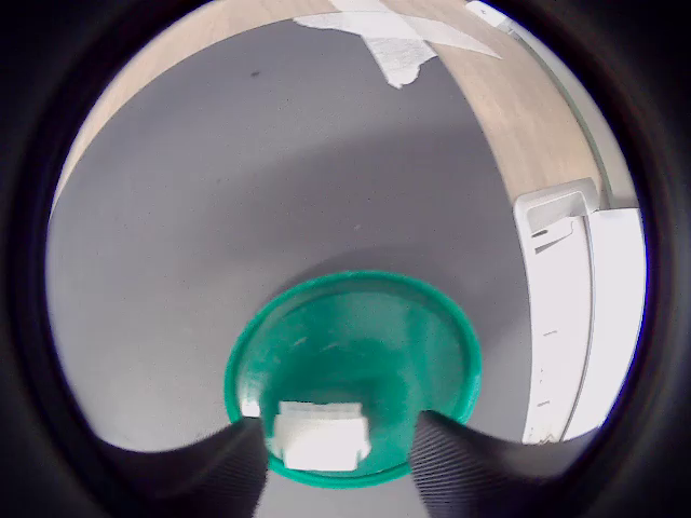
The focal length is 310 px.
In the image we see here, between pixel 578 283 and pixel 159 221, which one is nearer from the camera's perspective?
pixel 159 221

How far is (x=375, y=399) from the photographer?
89 mm

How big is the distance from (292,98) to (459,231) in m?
0.07

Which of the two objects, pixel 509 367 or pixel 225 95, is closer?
pixel 225 95

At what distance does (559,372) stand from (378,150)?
0.16 metres

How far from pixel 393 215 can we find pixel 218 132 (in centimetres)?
6.3

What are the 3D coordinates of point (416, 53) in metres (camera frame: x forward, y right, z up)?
(0.089, 0.029, 0.091)

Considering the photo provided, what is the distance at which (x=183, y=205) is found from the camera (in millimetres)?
79

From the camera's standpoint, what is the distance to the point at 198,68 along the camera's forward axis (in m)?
0.07

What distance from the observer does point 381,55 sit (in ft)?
0.28

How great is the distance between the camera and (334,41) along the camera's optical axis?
3.29 inches

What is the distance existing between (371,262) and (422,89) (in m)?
0.07

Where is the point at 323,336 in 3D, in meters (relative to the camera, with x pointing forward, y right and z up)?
(0.085, -0.007, -0.019)

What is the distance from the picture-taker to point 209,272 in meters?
0.08

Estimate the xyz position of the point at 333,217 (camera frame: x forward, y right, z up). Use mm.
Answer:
(87, -4, 14)

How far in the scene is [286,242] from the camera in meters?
0.09

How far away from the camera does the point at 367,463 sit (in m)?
0.09

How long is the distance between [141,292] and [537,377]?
0.553 ft

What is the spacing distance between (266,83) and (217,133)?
25 mm

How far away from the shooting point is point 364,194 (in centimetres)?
8.8

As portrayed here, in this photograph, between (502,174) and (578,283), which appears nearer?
(502,174)
